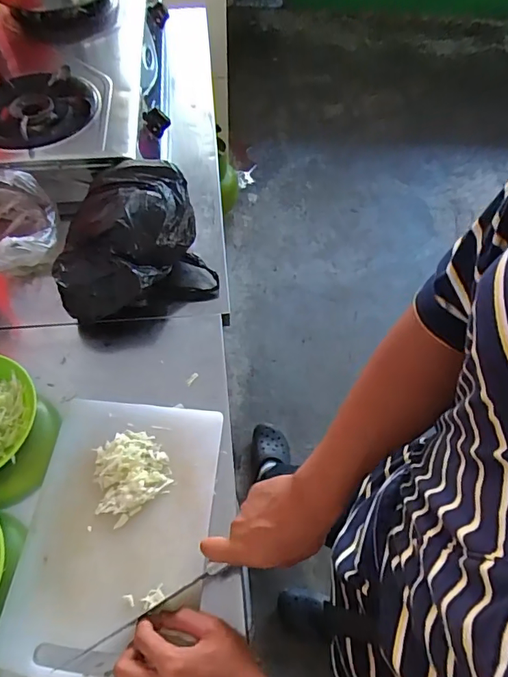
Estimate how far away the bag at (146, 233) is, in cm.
71.8
